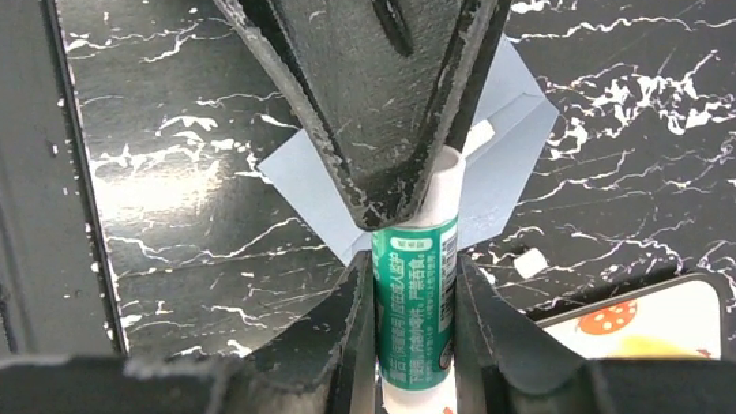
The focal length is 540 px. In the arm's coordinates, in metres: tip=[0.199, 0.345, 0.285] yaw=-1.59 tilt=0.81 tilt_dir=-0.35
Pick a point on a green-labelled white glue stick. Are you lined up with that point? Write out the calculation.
Green-labelled white glue stick: pixel (415, 316)
Spot straight below the gripper: (305, 178)
Gap right in the image ≈ -0.010 m (measured in the arm's xy plane; from this camera angle, the point appears right of the landing spot)
Gap up in the image ≈ -0.004 m
Image right, in the arm's axes = (cos(yaw), sin(yaw)) = (cos(-1.59), sin(-1.59)) = (-0.019, -1.000)
Image up, in the arm's axes = (-sin(yaw), cos(yaw)) = (1.000, -0.019)
Move = gap right * image right + gap up * image up = -0.010 * (-0.019, -1.000) + (-0.004) * (1.000, -0.019) = (-0.004, 0.010) m
Target = tip + move = (0.199, 0.345) + (-0.004, 0.010) = (0.195, 0.355) m
Distance to move = sqrt((-0.004)^2 + 0.010^2) = 0.011 m
Lined up (within 0.02 m)? 0.011 < 0.02, so yes
